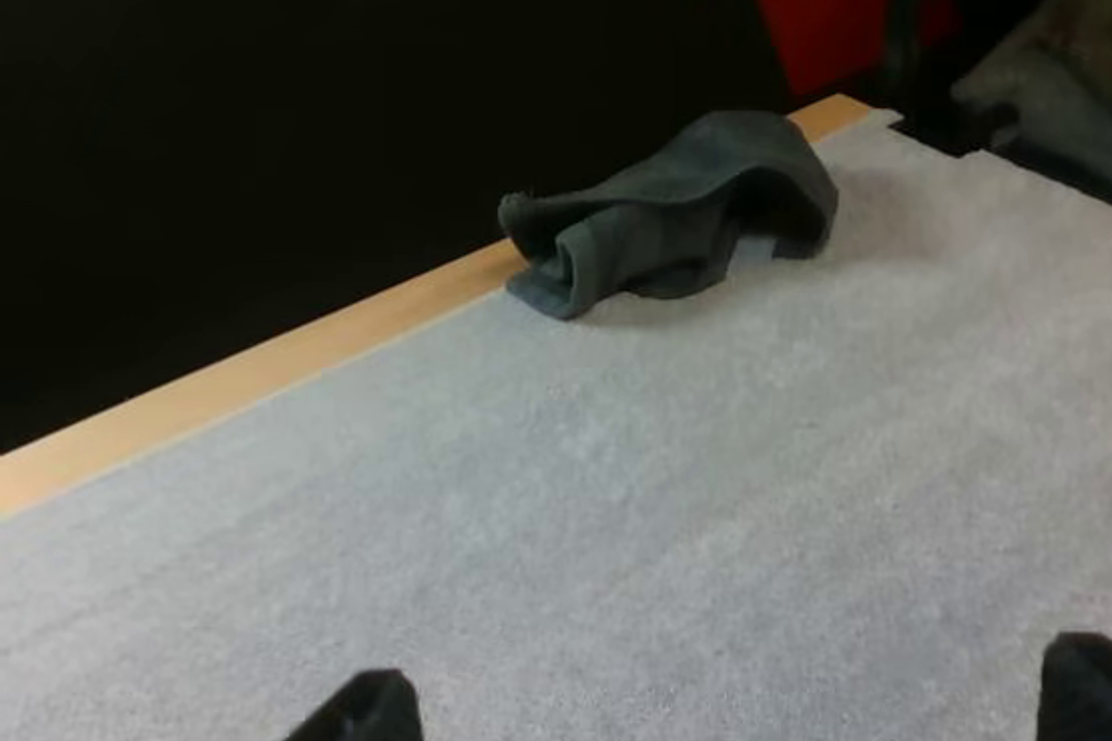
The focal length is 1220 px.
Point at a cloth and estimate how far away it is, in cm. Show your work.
Pixel: (657, 229)
Edge pixels: (529, 259), (821, 165)
Size in the image = √((821 − 529)² + (259 − 165)²) = 307 px
Actual size ≈ 19.2 cm
Distance = focal length × actual size / size in the image = 1220 × 19.2 / 307 = 76.3 cm
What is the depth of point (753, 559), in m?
0.574
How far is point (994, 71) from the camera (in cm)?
99.4
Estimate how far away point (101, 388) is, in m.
0.736
